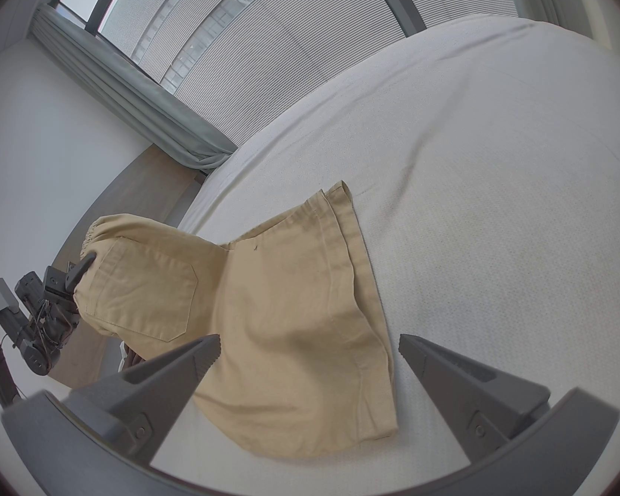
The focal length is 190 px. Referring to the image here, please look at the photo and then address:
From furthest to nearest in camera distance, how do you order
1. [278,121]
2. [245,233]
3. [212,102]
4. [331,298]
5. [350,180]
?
[212,102]
[278,121]
[245,233]
[350,180]
[331,298]

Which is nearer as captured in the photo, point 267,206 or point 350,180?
point 350,180

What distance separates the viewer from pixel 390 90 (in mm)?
301

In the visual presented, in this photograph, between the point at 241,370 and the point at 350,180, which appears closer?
the point at 241,370

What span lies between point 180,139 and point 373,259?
138.9 centimetres

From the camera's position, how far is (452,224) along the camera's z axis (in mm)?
126

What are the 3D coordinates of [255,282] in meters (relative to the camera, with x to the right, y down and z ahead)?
(-0.069, 0.044, 0.239)

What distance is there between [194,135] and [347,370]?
1.41 m

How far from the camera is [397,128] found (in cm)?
22.6

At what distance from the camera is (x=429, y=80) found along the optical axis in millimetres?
238

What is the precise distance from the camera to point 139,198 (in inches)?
33.70

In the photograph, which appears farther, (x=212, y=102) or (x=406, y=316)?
(x=212, y=102)

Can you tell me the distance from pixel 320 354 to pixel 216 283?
0.23m

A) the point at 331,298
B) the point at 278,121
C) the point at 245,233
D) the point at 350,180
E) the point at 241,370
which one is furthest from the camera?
the point at 278,121

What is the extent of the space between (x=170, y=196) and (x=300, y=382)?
129.7cm

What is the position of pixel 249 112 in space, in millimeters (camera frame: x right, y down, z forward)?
(-387, -859, 1034)

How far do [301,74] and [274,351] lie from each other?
4.238ft

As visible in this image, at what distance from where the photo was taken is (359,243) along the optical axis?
17.2 cm

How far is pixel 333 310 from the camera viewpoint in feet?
0.48

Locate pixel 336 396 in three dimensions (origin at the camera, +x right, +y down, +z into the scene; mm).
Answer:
(19, 105, 117)

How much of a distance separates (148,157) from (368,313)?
1479 millimetres

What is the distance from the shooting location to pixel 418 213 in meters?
0.15

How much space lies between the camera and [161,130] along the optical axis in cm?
90.5
